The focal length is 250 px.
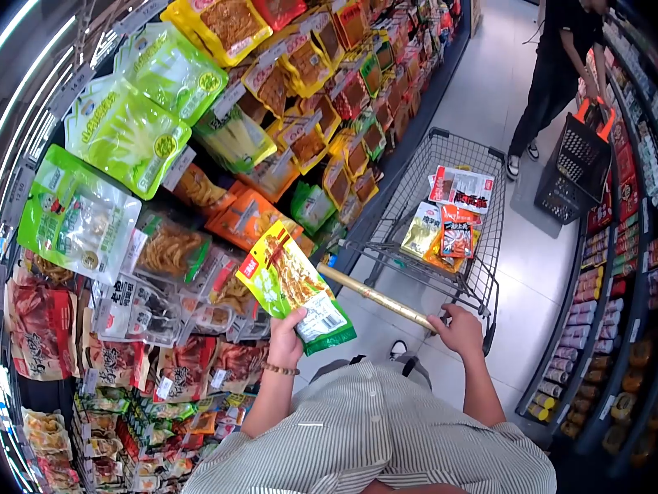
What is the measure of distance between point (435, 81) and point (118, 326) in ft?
8.637

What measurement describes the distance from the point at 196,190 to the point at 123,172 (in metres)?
0.303

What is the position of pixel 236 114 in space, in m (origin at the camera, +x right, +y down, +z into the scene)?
(-0.257, -0.370, 0.600)

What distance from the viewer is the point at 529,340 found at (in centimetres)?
115.1

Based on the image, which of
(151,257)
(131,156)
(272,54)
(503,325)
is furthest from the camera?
(503,325)

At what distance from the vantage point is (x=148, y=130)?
0.387m

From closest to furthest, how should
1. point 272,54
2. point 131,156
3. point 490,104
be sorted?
point 131,156, point 272,54, point 490,104

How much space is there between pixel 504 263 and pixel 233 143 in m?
1.603

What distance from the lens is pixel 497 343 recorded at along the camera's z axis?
129.7 centimetres

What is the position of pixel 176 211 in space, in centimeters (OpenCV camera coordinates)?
(-50.1, -11.8, 71.6)

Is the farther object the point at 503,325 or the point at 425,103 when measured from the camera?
the point at 425,103

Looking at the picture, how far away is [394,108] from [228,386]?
186.5 centimetres

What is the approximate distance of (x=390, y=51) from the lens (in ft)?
3.582

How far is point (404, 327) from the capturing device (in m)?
1.436

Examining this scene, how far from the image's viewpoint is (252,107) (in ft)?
2.470

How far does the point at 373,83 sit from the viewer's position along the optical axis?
1.071 m

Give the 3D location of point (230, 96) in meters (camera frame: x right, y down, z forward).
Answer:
(-0.225, -0.346, 0.474)

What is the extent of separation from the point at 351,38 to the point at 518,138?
4.050 ft

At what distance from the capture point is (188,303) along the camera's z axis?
802mm

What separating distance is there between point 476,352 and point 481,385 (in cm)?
7.6

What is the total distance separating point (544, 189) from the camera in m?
1.205

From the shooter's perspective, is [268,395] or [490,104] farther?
[490,104]

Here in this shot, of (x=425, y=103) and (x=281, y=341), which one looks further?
(x=425, y=103)
